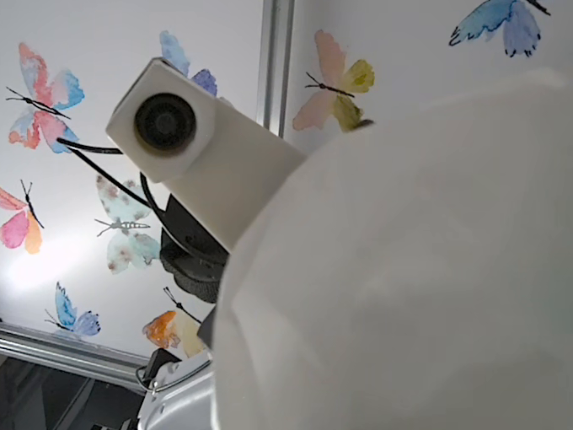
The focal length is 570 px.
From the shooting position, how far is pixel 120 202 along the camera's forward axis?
32.32 inches

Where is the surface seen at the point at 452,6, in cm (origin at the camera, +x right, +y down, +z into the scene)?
(18.0, -21.4, 61.3)

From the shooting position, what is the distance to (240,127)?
0.189 meters

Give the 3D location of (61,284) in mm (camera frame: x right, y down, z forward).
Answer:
(-359, 100, 892)

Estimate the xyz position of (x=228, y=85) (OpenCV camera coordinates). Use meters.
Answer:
(-0.075, -0.156, 0.711)

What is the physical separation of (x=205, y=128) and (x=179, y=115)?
0.010 m

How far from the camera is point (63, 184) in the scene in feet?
2.716

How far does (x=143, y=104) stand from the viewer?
0.176 m

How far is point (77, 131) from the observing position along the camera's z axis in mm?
791

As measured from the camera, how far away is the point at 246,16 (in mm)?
667

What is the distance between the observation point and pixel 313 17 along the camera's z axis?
0.650 m

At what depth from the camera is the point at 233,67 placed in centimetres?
69.9

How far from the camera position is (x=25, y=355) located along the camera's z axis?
92.3 cm
